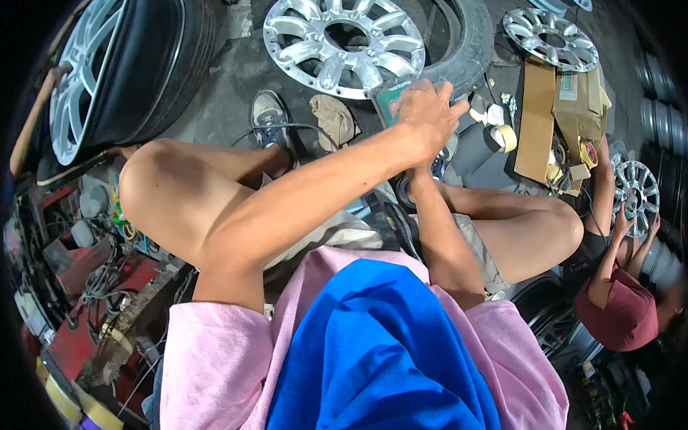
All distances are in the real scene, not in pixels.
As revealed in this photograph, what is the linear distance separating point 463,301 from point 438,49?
2.169 ft

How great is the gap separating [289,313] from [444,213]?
11.08 inches

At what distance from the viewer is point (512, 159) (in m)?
0.598

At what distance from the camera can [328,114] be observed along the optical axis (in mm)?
532

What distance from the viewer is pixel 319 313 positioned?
20.7cm

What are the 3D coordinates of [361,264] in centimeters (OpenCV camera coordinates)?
(1.9, 5.5, 24.8)

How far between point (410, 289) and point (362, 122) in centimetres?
48.2

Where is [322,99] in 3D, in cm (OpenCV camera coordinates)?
(-5.6, -29.7, 53.0)

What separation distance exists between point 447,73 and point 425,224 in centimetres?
35.8

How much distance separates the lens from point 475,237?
353mm

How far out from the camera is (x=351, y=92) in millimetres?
382

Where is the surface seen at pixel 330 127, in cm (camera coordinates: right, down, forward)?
(-3.5, -22.1, 54.6)

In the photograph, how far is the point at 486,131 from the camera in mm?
574

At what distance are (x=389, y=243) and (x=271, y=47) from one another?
1.367 ft

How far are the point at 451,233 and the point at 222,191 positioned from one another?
1.108ft

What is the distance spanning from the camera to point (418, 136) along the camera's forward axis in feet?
0.776

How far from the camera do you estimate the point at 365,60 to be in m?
0.381

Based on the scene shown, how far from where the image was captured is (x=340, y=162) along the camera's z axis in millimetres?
219
